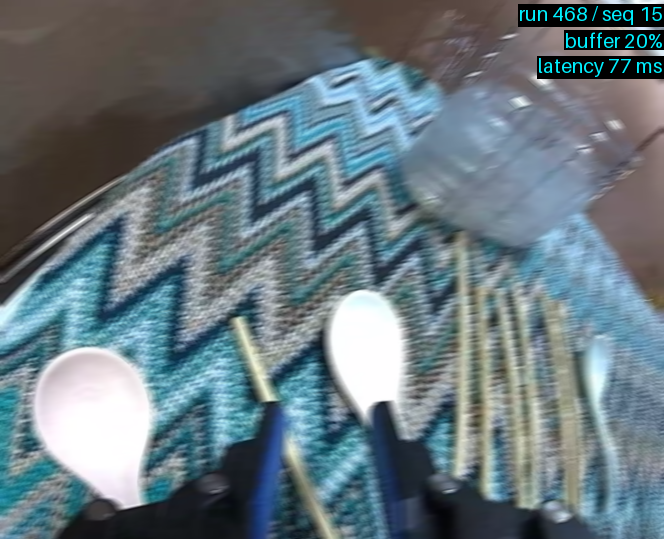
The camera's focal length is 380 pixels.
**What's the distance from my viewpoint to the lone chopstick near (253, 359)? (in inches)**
Around 6.5in.

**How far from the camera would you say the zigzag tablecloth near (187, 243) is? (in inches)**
I'd say 7.2in.

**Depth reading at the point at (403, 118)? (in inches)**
Around 13.2in.

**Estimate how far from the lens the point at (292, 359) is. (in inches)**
Close to 6.9in.

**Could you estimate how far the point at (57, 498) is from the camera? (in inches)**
The point at (57, 498) sits about 4.0in away.

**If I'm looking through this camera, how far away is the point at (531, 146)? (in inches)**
Depth: 7.9in.

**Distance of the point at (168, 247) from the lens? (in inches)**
Estimated at 7.0in.

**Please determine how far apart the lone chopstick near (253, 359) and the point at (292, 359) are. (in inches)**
I'd say 0.8in.

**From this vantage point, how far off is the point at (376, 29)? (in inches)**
It's 13.2in away.

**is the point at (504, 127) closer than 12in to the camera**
yes

